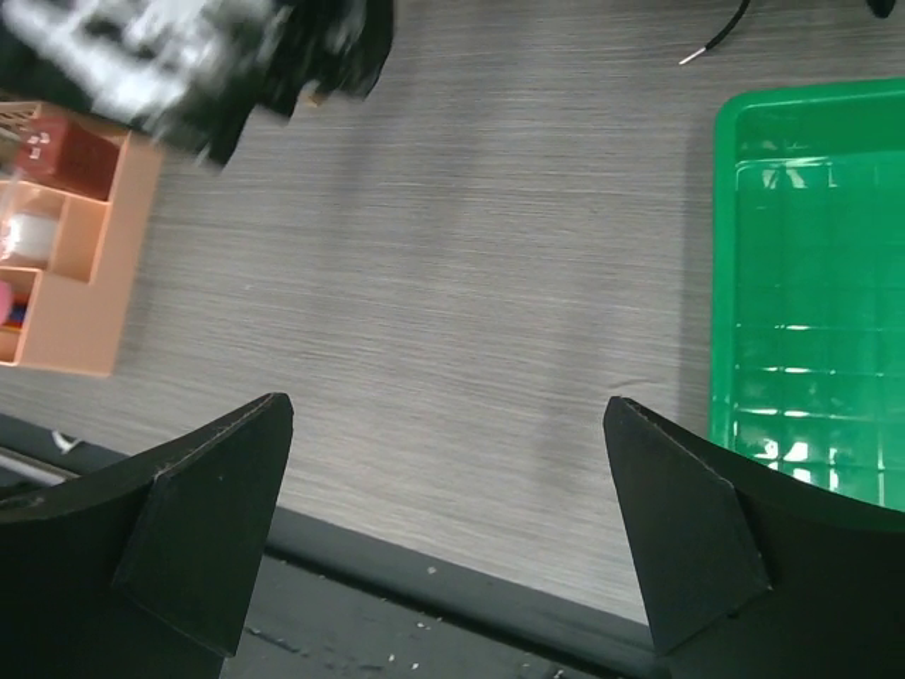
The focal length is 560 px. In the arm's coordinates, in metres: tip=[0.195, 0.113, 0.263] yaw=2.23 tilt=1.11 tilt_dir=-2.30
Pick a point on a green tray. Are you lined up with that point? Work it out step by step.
Green tray: at (809, 177)
Spot straight below the gripper: (576, 435)
Error right in the picture ~ 0.158 m
Error up in the picture ~ 0.166 m
Picture right, in the arm's axes = (cos(yaw), sin(yaw)) = (cos(2.23), sin(2.23)) = (-0.612, 0.790)
Picture up, in the arm's axes = (-sin(yaw), cos(yaw)) = (-0.790, -0.612)
Move = error right * picture right + error up * picture up = 0.158 * (-0.612, 0.790) + 0.166 * (-0.790, -0.612) = (-0.228, 0.023) m
Goal = tip + move = (0.195, 0.113) + (-0.228, 0.023) = (-0.033, 0.136) m
Length of the move = sqrt((-0.228)**2 + 0.023**2) = 0.229 m
Lined up (within 0.02 m)? 0.229 >= 0.02, so no
